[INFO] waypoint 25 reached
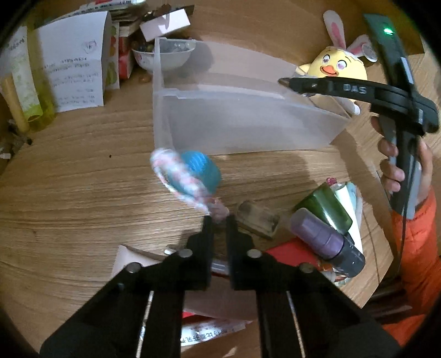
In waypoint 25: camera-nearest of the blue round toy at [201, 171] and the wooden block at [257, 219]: The blue round toy
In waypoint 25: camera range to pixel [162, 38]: 0.156 metres
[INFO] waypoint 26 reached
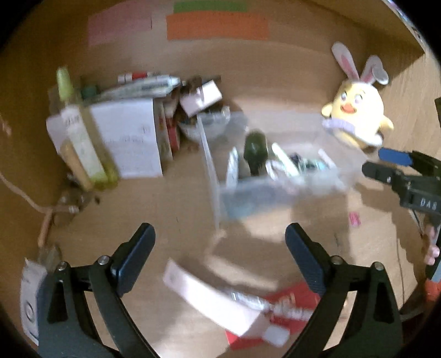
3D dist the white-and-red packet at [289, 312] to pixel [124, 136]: 0.304 metres
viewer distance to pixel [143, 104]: 0.191 metres
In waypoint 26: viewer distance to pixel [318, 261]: 0.067 metres
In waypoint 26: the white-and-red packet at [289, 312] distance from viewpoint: 0.113 metres
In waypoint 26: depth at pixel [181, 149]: 0.330 metres
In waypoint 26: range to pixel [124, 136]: 0.221 metres
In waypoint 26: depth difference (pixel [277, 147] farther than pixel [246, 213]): 0.083 metres
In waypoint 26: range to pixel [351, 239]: 0.181 metres
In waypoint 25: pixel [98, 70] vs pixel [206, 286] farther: Pixel [98, 70]
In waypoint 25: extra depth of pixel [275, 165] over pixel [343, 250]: 0.096 metres
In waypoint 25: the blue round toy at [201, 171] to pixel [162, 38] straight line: 0.196 metres
